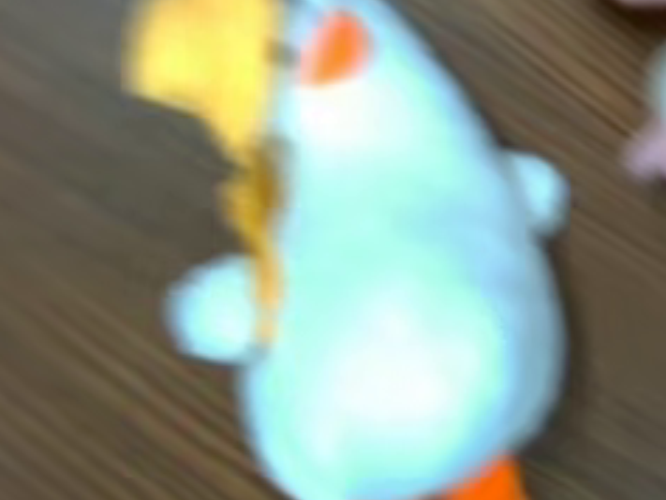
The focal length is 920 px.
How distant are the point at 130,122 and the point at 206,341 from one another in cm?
8.6

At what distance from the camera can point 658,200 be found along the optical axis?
231mm

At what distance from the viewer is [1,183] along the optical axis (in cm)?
26.3

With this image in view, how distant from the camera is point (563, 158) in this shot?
0.23 metres

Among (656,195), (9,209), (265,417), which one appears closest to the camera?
(265,417)

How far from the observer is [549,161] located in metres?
0.23

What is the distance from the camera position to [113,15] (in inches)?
9.81

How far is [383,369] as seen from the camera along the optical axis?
18.5 centimetres

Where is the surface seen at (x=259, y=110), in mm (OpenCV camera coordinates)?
(-15, -29, 199)

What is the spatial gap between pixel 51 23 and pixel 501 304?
144mm

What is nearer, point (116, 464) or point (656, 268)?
point (656, 268)

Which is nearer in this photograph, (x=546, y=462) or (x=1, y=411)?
(x=546, y=462)

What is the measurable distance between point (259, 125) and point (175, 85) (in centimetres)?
2.2

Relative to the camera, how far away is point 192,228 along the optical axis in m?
0.26

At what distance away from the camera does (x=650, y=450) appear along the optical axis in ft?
0.80

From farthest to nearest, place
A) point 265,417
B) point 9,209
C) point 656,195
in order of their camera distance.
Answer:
point 9,209 → point 656,195 → point 265,417

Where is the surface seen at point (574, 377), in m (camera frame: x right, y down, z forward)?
(0.067, 0.035, 0.244)

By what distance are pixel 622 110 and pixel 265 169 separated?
95 millimetres

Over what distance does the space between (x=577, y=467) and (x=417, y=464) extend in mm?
82

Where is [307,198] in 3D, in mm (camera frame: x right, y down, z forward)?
(-5, -11, 195)

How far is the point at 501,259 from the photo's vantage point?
187mm

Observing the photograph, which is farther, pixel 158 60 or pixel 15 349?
pixel 15 349
